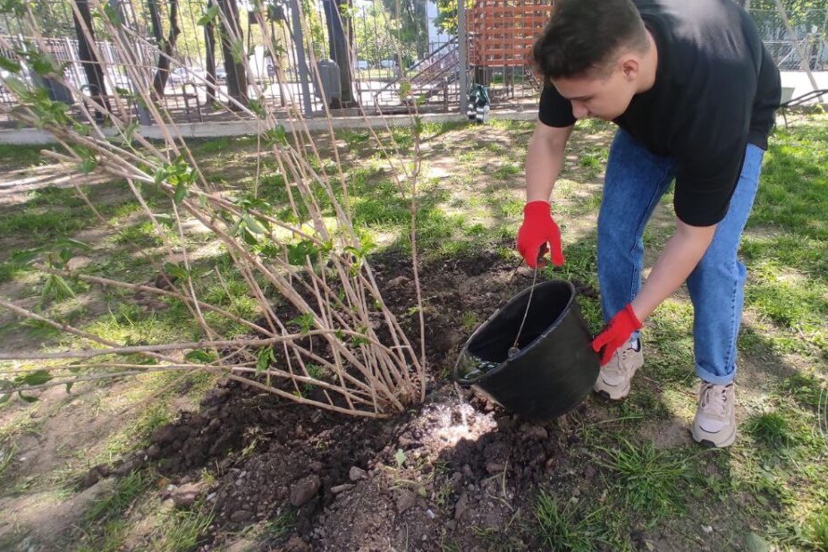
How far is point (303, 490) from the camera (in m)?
1.529
